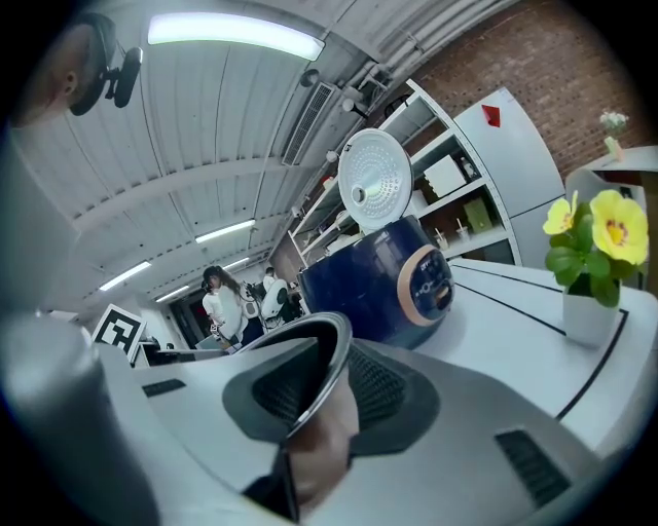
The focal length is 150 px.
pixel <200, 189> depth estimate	1.76 m
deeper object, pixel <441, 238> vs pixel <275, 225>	pixel <275, 225>
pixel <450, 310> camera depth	0.27 m
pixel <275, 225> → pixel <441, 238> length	4.47 m
